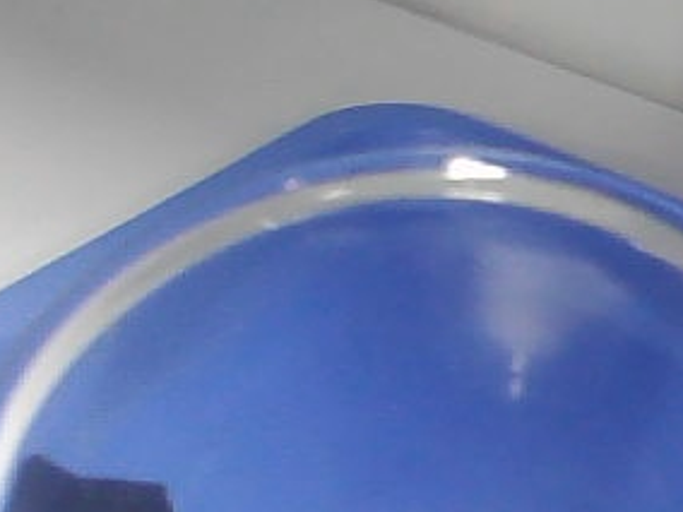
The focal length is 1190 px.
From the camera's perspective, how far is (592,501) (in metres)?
0.12

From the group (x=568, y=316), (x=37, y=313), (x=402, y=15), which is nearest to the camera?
(x=568, y=316)

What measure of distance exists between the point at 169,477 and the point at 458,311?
3.3 cm

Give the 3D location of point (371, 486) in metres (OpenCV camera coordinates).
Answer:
(0.004, 0.027, 0.139)

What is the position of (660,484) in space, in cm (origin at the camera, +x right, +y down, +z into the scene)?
(3.0, 2.2, 11.2)

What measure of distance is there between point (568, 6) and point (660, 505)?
349mm

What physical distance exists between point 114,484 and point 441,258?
0.122ft

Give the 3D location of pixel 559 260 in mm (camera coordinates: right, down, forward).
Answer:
(21, 0, 112)

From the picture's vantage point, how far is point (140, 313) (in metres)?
0.12

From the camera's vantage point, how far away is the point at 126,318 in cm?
11.6

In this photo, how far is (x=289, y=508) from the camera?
0.14m

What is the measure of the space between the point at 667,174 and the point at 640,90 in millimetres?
54

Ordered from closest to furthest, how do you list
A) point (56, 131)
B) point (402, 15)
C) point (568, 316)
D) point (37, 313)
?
1. point (568, 316)
2. point (37, 313)
3. point (56, 131)
4. point (402, 15)

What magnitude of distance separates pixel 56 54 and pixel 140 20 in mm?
40

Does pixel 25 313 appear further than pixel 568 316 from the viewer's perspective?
Yes

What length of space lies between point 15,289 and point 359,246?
0.18 m

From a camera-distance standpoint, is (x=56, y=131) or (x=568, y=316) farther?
(x=56, y=131)

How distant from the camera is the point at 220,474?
15.5 centimetres

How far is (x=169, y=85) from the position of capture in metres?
0.43

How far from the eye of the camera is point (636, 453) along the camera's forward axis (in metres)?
0.11

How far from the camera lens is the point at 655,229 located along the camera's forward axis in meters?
0.11

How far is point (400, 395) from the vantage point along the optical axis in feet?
0.42

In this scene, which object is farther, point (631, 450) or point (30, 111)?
point (30, 111)
